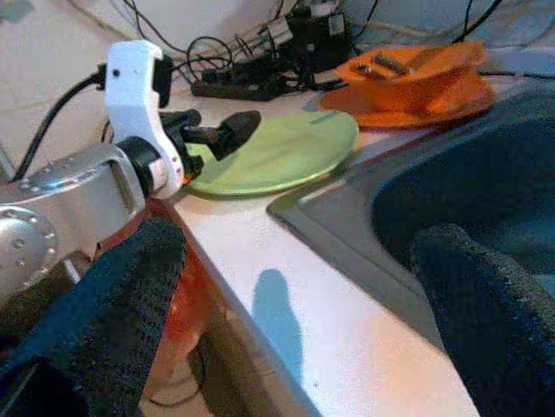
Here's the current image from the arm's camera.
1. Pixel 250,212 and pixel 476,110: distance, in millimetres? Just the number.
286
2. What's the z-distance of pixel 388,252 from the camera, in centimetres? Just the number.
25.1
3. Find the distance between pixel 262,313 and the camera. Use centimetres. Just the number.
22.3
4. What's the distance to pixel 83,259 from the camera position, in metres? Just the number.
0.246
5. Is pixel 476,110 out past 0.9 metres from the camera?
No.
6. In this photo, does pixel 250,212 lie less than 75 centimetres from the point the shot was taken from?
Yes.
